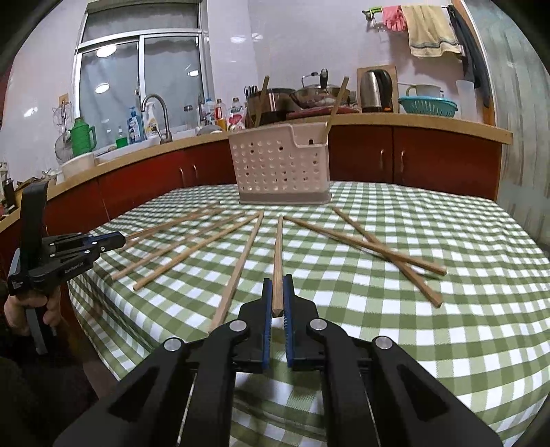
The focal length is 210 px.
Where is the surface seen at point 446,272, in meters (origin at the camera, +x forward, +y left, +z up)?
(0.145, -0.157, -0.037)

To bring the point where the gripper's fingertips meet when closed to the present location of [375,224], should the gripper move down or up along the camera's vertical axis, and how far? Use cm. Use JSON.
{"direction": "up", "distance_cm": 4.7}

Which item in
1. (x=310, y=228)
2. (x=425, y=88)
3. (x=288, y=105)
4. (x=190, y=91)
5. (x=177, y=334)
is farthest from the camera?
(x=190, y=91)

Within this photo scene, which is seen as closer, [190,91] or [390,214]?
[390,214]

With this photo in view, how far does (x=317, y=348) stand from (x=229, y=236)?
9.56 inches

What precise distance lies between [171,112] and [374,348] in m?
1.783

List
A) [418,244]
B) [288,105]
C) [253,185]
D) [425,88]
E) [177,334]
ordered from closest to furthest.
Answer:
[177,334]
[418,244]
[253,185]
[425,88]
[288,105]

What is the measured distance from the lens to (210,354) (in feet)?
0.206

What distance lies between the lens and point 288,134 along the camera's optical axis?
0.323m

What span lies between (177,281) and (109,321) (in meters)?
0.146

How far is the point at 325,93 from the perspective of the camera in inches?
32.10

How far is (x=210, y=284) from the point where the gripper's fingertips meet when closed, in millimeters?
99

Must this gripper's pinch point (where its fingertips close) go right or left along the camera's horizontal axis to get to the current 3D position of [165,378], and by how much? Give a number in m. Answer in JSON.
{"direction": "left", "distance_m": 0.037}

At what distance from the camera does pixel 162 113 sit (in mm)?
1158

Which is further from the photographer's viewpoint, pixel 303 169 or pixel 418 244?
pixel 303 169

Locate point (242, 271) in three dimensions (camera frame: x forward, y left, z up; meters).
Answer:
(0.213, 0.035, -0.040)

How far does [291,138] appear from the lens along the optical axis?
32.5 centimetres

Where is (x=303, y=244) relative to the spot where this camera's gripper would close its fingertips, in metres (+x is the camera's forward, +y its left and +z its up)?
(0.122, -0.031, 0.022)

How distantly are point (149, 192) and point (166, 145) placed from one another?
209mm

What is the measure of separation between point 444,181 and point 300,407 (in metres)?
0.671

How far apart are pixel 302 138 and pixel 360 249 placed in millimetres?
254

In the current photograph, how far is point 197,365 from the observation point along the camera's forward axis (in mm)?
63

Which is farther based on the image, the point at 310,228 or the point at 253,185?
the point at 253,185

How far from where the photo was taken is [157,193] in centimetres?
77.7

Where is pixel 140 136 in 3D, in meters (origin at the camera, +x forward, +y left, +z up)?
(1.061, 0.887, 0.622)

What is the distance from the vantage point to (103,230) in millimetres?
425

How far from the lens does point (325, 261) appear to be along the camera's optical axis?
21.2cm
